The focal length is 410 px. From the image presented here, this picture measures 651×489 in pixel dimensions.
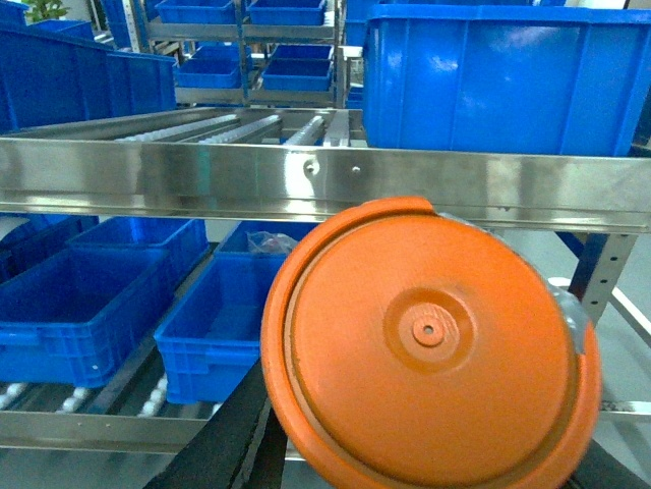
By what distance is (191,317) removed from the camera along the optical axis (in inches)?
37.50

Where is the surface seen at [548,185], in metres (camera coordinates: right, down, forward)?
(0.267, -0.084, 0.504)

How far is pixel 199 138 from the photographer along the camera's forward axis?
961 mm

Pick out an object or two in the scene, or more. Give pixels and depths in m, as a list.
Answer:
- orange cap (427,345): 0.065 m

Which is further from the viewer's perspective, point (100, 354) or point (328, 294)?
point (100, 354)

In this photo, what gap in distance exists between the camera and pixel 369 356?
0.066m

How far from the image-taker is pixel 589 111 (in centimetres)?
48.0

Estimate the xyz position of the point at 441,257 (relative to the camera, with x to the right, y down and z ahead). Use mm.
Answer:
(18, 1, 67)

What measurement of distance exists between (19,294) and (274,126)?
0.804 metres

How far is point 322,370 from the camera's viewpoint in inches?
2.56

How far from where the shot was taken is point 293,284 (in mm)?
67

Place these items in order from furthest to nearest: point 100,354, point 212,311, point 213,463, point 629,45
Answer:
1. point 212,311
2. point 100,354
3. point 629,45
4. point 213,463

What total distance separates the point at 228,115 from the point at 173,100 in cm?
17.7

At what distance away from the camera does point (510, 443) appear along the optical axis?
63 millimetres

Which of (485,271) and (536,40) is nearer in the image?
(485,271)

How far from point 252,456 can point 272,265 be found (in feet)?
3.599

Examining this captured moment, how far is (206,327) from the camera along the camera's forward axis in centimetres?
106.6

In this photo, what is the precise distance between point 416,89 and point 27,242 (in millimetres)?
1283
